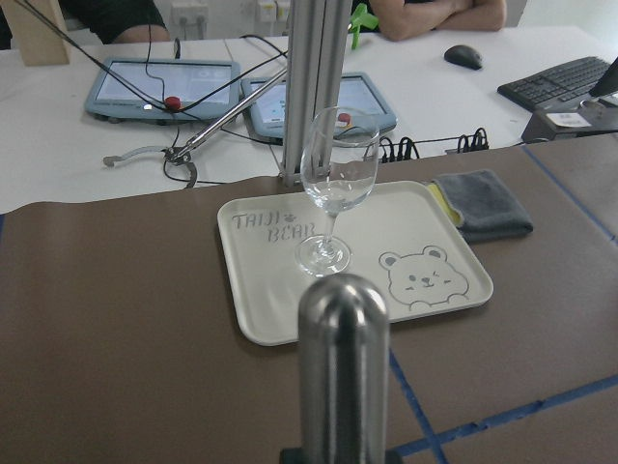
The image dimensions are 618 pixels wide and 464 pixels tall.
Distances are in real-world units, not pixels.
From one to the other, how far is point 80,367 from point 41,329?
6.6cm

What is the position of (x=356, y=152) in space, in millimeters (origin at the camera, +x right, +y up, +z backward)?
(45, 78, -423)

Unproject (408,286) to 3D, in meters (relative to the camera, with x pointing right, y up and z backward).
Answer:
(0.120, -0.063, -0.542)

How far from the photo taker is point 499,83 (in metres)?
1.160

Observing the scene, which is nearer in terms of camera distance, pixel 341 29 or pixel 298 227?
pixel 341 29

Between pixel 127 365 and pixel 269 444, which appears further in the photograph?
pixel 127 365

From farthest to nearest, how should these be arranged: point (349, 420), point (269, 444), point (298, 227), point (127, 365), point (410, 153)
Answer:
point (410, 153) → point (298, 227) → point (127, 365) → point (269, 444) → point (349, 420)

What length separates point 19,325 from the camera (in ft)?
1.509

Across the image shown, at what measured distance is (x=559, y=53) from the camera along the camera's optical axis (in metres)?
1.331

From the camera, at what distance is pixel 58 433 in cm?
39.4

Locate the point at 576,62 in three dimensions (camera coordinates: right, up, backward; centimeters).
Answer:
(75.7, 48.7, -126.5)

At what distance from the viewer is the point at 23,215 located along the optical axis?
561 millimetres

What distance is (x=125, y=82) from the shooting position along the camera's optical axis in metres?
0.940

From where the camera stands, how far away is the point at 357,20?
1145mm

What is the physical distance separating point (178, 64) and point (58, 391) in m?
0.812

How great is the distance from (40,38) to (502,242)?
1.030 metres

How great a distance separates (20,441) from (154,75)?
0.799 metres

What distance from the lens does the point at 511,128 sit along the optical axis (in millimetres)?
1011

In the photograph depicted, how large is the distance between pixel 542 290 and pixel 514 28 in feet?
3.948

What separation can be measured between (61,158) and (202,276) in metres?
0.464

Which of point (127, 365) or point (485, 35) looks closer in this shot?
point (127, 365)

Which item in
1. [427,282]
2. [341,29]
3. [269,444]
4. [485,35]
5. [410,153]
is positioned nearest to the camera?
[269,444]

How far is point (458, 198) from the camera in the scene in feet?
2.110
